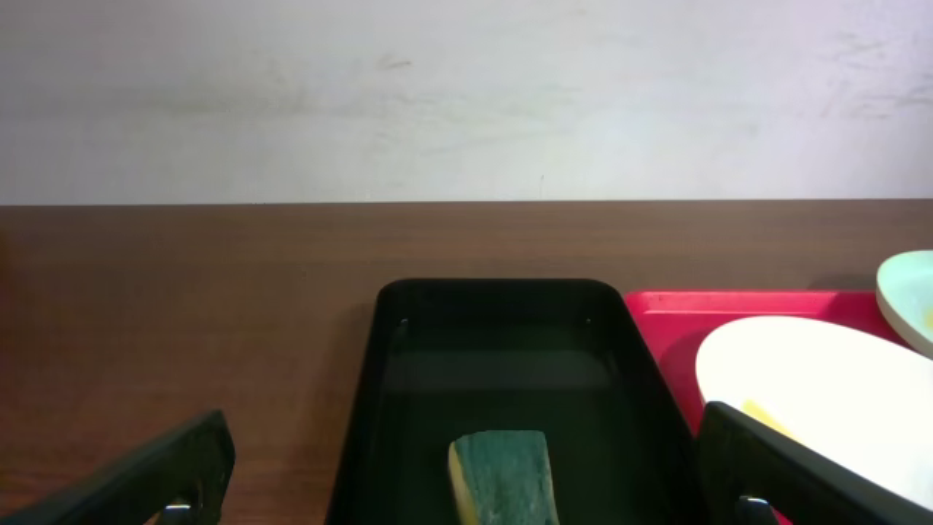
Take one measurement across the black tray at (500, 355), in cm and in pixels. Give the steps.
Real span ≈ 19.2 cm
Edges: (356, 402), (674, 402)
Span in the image = 674 - 356 = 318 px
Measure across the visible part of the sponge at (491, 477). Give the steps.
Real span ≈ 5.2 cm
Edges: (451, 477), (550, 477)
Span in the image = 550 - 451 = 99 px
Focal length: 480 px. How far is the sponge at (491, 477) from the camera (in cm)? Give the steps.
Depth = focal length × real span / span in the image = 480 × 5.2 / 99 = 25.2 cm
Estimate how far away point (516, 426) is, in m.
0.306
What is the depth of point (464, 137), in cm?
59.4
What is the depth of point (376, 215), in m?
0.594
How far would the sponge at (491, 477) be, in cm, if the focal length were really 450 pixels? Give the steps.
Depth = focal length × real span / span in the image = 450 × 5.2 / 99 = 23.6 cm
